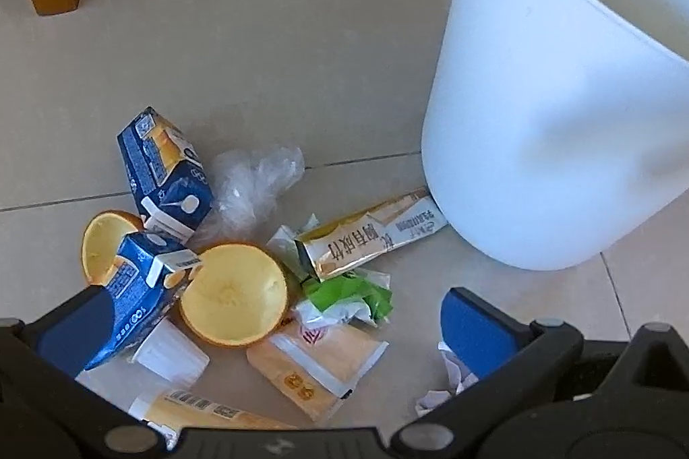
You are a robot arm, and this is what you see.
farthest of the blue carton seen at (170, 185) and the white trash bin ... blue carton
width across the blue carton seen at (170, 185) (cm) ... 5.7
